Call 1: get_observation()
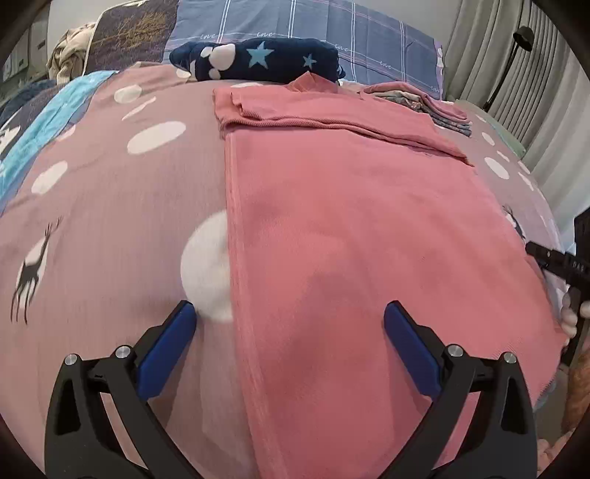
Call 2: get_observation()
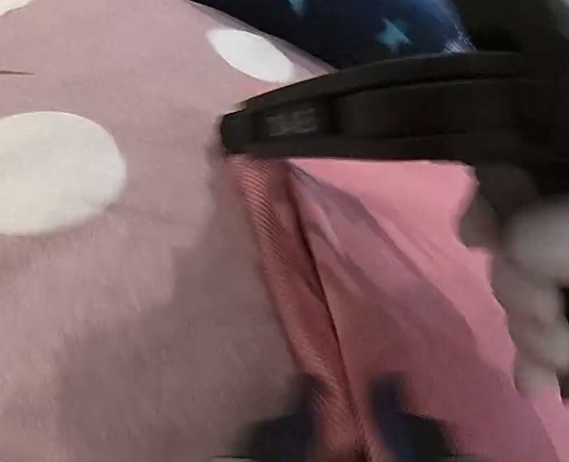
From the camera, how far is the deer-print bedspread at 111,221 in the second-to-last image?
About 4.8 in.
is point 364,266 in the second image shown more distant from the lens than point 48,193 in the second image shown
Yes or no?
Yes
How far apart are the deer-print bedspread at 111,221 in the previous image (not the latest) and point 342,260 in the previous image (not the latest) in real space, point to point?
My estimate is 6.2 in.
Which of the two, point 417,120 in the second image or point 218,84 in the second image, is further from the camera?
Farther: point 218,84 in the second image
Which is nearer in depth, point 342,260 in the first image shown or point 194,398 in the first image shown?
Point 194,398 in the first image shown.
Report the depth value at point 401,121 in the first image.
Close to 12.5 in.
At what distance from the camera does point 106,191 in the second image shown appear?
Depth: 5.7 in.
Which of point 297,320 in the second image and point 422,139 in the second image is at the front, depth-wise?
It's point 422,139 in the second image.
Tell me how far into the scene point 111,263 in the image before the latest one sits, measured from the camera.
4.1 in, roughly.
